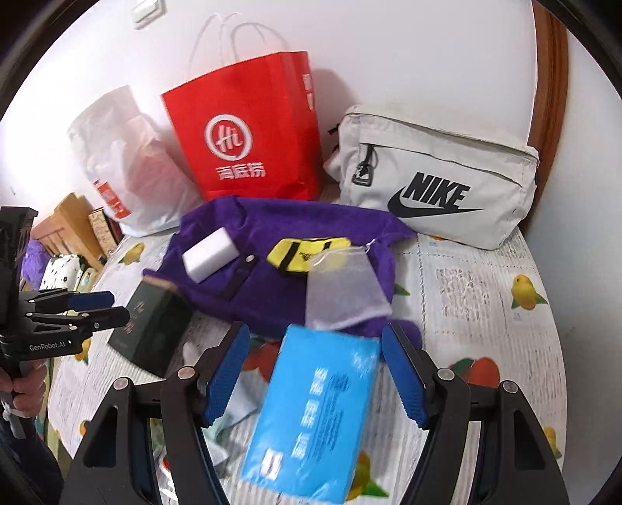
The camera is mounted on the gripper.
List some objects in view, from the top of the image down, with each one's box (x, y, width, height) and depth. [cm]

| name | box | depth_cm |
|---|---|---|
| red paper bag | [163, 52, 158, 148] | 30.6 |
| white Nike bag | [325, 105, 213, 144] | 27.8 |
| black strap | [352, 144, 22, 43] | 33.6 |
| yellow black pouch | [267, 237, 85, 37] | 31.6 |
| white plastic bag | [305, 247, 87, 84] | 25.1 |
| black strap | [219, 255, 39, 46] | 34.3 |
| black box | [108, 277, 86, 101] | 24.4 |
| blue box | [242, 326, 138, 177] | 14.7 |

